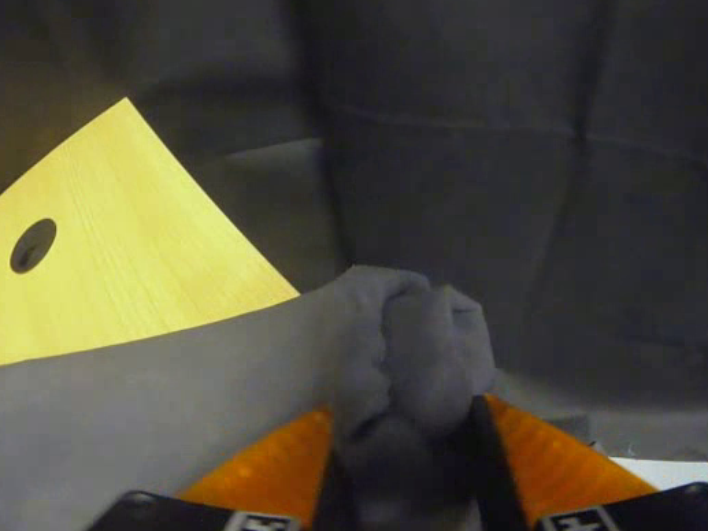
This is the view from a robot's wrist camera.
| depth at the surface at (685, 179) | 12 inches |
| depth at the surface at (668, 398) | 20 inches |
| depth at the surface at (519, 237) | 19 inches |
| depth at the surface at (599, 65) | 11 inches |
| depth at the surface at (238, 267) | 12 inches |
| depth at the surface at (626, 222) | 15 inches |
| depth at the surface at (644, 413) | 22 inches |
